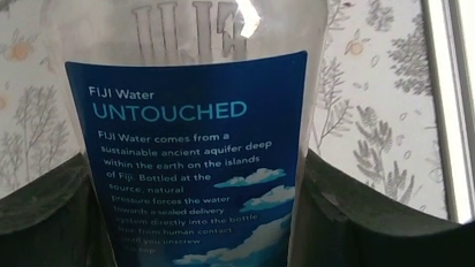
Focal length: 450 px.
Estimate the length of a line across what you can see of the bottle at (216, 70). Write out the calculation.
Actual span ≈ 4.8 cm
Edge pixels: (50, 50), (314, 83)
Span in the image = √((314 − 50)² + (83 − 50)²) = 266 px
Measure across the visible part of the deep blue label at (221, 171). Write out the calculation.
Actual span ≈ 4.0 cm
Edge pixels: (94, 177), (295, 168)
Span in the image = √((295 − 94)² + (177 − 168)²) = 201 px
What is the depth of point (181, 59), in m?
0.073
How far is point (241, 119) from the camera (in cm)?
7.7
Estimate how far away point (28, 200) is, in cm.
8.5
